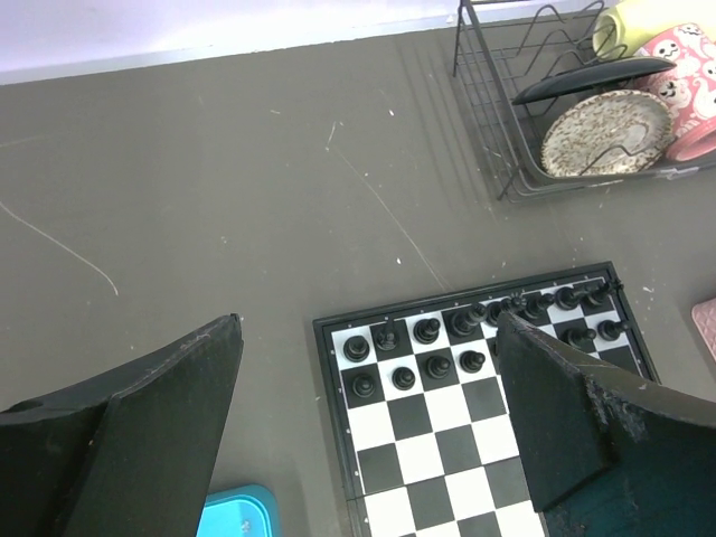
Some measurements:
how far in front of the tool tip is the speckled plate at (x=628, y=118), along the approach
30.8 centimetres.
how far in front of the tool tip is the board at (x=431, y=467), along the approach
3.1 centimetres.
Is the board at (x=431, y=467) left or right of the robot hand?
Right.
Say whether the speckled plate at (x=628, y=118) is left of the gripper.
No.
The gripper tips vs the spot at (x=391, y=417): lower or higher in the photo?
Higher.
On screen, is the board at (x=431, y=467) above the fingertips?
No.
